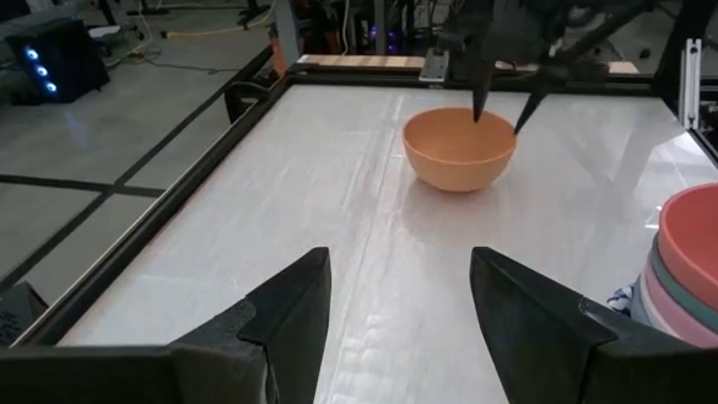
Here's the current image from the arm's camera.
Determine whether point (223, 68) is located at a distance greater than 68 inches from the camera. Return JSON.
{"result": true}
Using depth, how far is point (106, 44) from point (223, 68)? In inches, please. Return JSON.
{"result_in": 47.9}
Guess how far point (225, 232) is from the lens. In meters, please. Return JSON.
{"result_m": 0.515}
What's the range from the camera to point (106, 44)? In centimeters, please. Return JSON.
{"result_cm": 343.5}
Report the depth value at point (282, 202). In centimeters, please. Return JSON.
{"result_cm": 55.1}
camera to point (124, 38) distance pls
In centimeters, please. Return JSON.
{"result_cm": 363.8}
